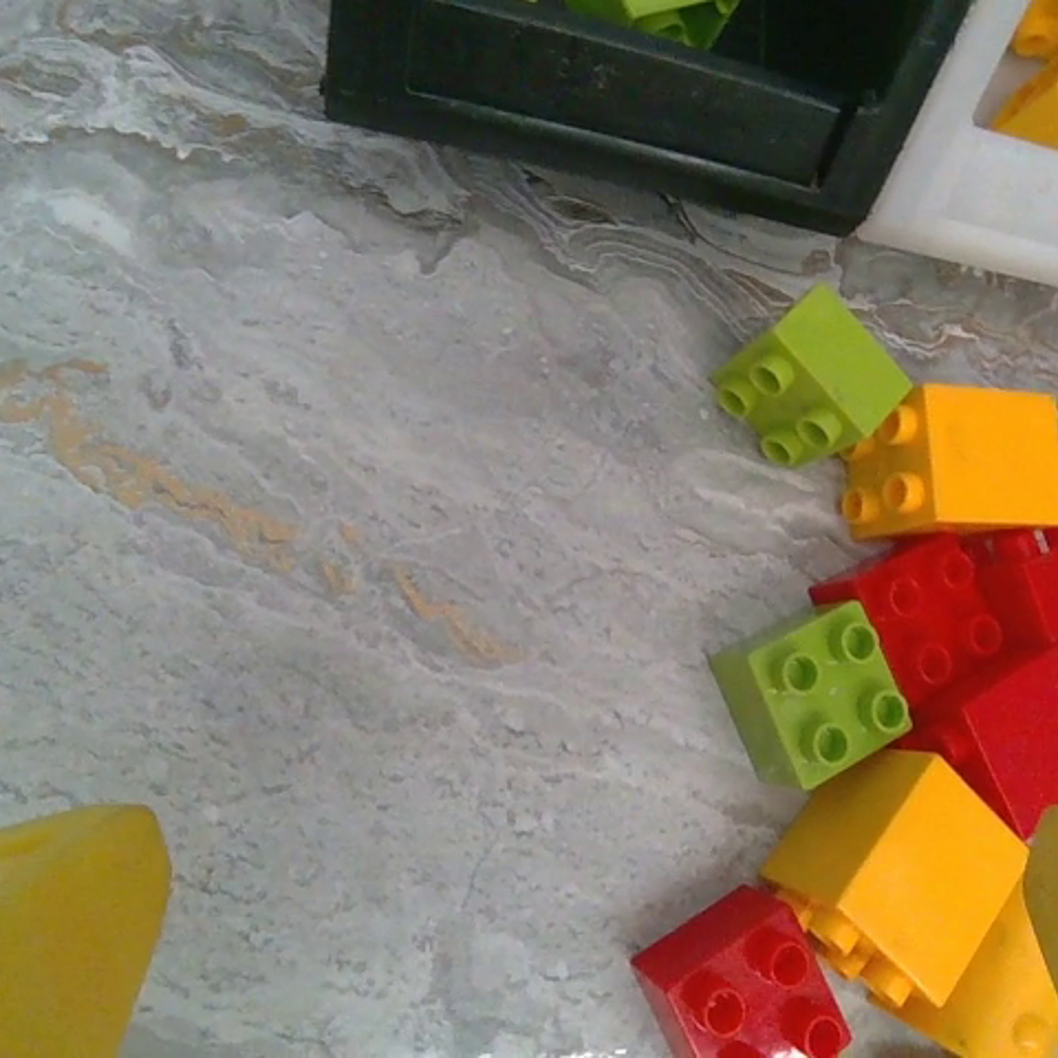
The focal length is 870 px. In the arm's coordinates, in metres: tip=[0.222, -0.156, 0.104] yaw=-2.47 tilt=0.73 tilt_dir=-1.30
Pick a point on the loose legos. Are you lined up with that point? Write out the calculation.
Loose legos: pixel (1015, 717)
Going straight down, the gripper lands at: (450, 791)
Error right in the picture ≈ 0.116 m
Error up in the picture ≈ 0.014 m
Picture right, in the arm's axes = (cos(yaw), sin(yaw)) = (cos(-2.47), sin(-2.47)) = (-0.783, -0.622)
Picture up, in the arm's axes = (-sin(yaw), cos(yaw)) = (0.622, -0.783)
Move = error right × picture right + error up × picture up = 0.116 × (-0.783, -0.622) + 0.014 × (0.622, -0.783) = (-0.082, -0.083) m
Goal = tip + move = (0.222, -0.156) + (-0.082, -0.083) = (0.140, -0.239) m
Distance to move = √((-0.082)² + (-0.083)²) = 0.117 m
Lined up (within 0.02 m)? 0.117 ≥ 0.02, so no
